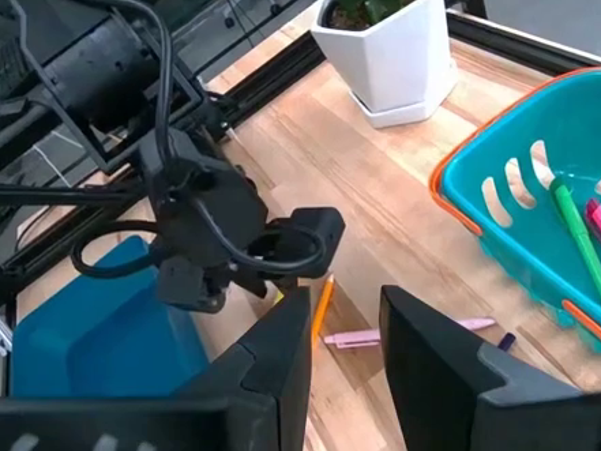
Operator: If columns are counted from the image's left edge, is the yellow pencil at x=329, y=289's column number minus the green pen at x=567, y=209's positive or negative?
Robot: negative
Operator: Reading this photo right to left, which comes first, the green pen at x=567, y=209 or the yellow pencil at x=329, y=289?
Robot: the green pen
